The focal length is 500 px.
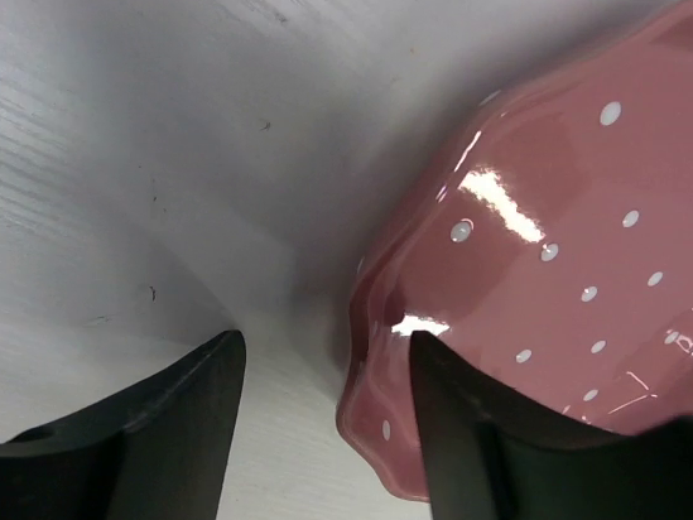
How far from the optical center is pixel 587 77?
0.127m

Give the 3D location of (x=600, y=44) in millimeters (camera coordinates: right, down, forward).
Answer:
(63, -53, 124)

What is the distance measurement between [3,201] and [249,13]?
68mm

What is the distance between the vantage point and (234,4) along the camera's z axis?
10.4 cm

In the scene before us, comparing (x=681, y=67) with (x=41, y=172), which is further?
(x=681, y=67)

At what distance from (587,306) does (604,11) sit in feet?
0.318

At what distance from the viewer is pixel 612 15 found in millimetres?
131

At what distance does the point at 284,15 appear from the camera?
0.108 m

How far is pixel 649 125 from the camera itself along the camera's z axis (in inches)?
5.62

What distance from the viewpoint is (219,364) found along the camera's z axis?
0.118 m

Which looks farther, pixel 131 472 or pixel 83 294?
pixel 83 294

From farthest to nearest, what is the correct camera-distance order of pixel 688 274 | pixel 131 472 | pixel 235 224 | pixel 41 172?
pixel 688 274 > pixel 235 224 > pixel 41 172 > pixel 131 472

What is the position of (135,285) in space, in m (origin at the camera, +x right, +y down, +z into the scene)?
(-0.055, 0.007, 0.129)

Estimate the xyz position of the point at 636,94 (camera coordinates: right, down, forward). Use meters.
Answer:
(0.079, -0.045, 0.135)

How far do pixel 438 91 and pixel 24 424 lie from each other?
0.149 m

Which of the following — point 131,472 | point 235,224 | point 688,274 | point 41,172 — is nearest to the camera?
point 131,472

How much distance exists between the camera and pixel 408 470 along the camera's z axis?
179mm

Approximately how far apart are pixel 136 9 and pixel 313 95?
4.0 centimetres

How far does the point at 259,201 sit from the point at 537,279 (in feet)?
0.312

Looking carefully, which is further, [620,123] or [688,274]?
[688,274]

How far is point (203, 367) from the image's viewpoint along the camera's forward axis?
0.108 metres

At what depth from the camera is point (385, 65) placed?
120 millimetres

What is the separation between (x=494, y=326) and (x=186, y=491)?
0.372 feet
